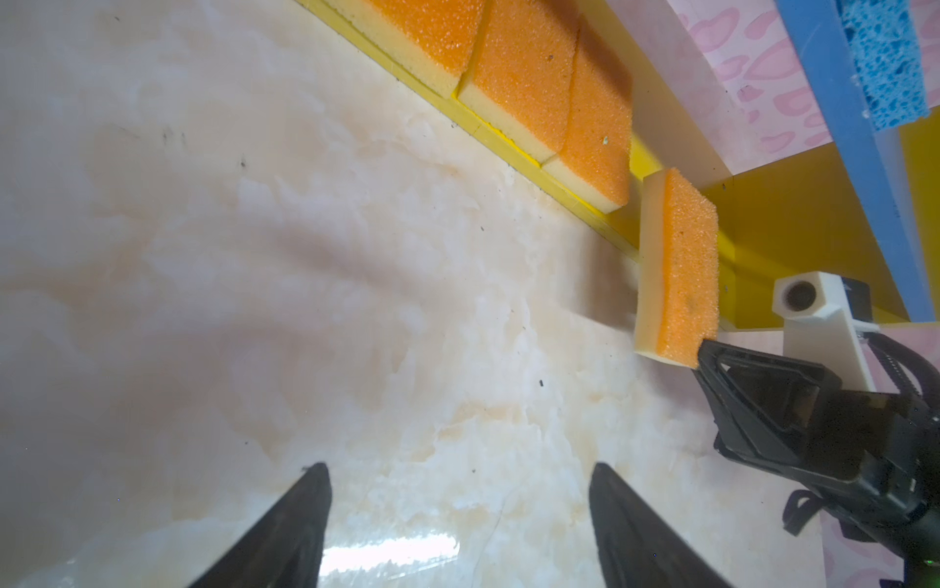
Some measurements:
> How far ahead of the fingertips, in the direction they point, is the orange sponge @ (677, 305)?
12.7 cm
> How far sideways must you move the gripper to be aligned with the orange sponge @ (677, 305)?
right 14.7 cm
